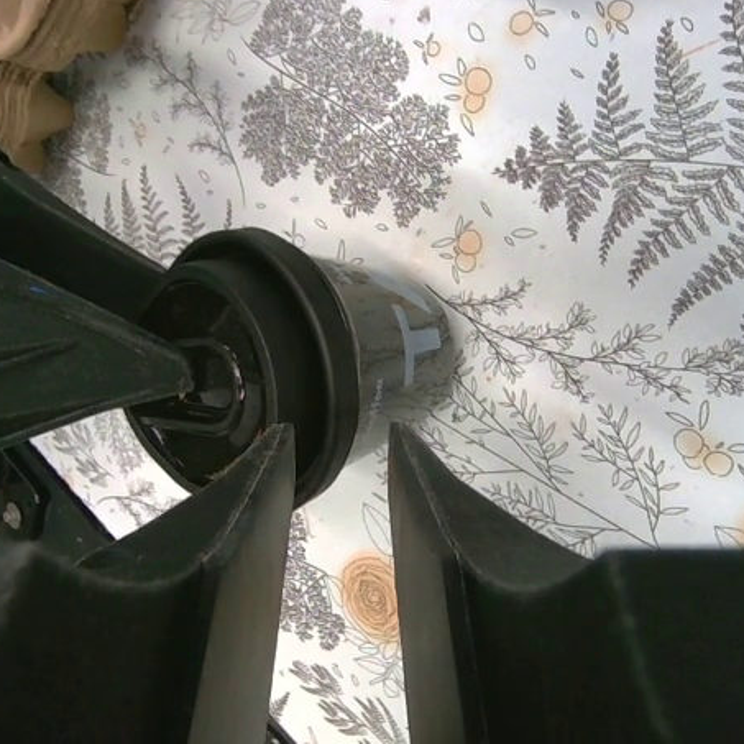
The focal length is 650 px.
[request] Someone faces the lens and wants the brown pulp cup carrier @ (4, 22). Starting from the black cup @ (335, 349), which way should they reach, their left or right?
[reply] right
[request] Moving at the same steady speed straight from the camera, which could the gripper reach first, the brown pulp cup carrier @ (4, 22) or the black cup @ (335, 349)?
[reply] the black cup
[request] Approaching the brown pulp cup carrier @ (4, 22) to sweep it over to the black cup @ (335, 349): come at it from the right or left, in camera terms?
[reply] left
[request] A rangefinder aimed at the black cup @ (335, 349) accidentally measured the brown pulp cup carrier @ (4, 22) instead. Is the resulting reading for the black cup @ (335, 349) too low or too high?
[reply] too high
